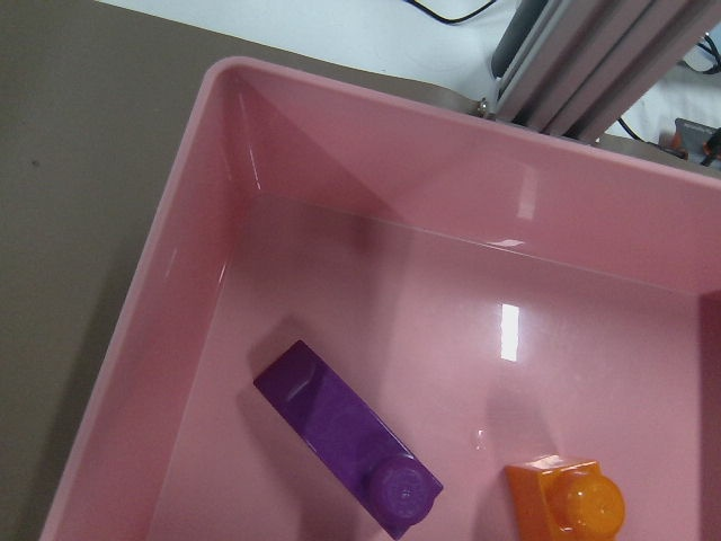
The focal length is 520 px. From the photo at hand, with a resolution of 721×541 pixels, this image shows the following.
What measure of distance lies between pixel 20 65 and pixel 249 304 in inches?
7.99

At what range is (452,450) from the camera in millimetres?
274

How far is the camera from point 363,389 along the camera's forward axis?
0.278m

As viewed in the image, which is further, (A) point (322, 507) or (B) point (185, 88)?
(B) point (185, 88)

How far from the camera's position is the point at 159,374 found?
0.218m

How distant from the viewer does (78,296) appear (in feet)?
0.906

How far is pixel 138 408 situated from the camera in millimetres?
202

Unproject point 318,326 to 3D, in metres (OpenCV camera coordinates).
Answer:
(-0.023, 0.029, 0.285)

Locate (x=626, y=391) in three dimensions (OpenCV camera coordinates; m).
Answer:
(0.150, 0.067, 0.295)

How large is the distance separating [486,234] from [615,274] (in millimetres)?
85

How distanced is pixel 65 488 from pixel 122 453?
36 millimetres

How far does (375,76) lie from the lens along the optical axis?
0.338 m

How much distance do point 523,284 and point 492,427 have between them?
0.276 feet

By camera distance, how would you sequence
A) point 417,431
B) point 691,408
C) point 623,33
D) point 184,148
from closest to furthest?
point 184,148 < point 623,33 < point 417,431 < point 691,408

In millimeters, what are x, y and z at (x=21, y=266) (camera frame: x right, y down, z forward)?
(-180, -4, 277)

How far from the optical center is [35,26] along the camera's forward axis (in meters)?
0.320

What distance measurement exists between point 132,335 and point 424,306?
162 millimetres

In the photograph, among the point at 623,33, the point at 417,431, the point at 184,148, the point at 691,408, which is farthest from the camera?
the point at 691,408

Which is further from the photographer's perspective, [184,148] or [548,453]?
[548,453]

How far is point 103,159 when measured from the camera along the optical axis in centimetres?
30.0

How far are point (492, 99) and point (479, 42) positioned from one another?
0.210m

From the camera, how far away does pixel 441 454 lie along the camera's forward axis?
0.894 feet

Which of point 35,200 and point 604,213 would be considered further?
point 35,200
